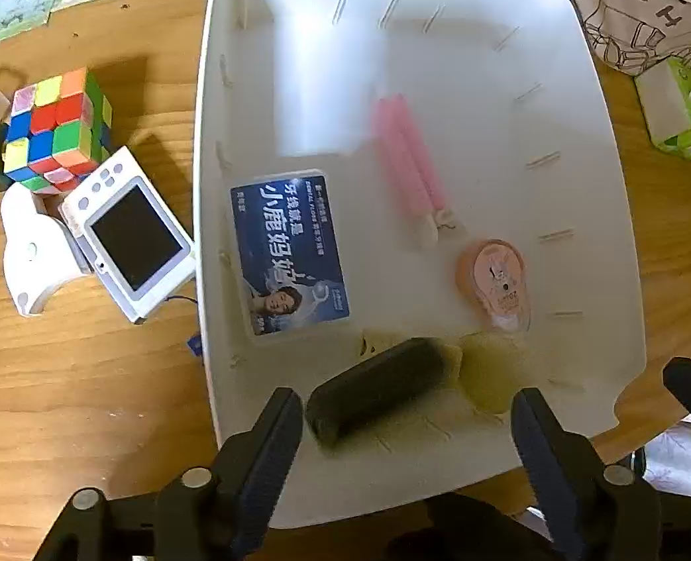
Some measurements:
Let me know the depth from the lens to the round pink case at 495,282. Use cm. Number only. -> 25.4
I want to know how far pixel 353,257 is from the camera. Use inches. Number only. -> 10.0
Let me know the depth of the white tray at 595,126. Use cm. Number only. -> 21.5
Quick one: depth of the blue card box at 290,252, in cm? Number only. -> 21.1
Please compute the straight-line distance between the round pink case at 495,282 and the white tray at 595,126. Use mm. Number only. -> 127
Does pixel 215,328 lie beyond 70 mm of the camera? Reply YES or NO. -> YES
